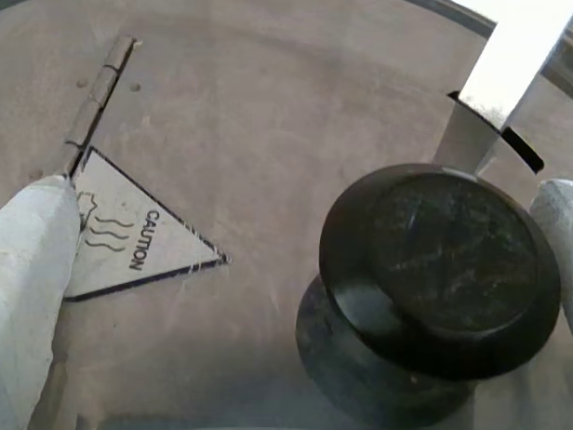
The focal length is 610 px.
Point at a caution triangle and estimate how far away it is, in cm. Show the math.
Position in the image: (139, 248)
Endpoints: (80, 300), (160, 203)
Span in the image = √((160 - 80)² + (300 - 203)²) = 126 px
Actual span ≈ 2.9 cm
Distance = focal length × actual span / span in the image = 610 × 2.9 / 126 = 14.0 cm
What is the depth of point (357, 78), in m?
0.170
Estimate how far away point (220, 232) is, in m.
0.142
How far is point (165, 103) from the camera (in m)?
0.157
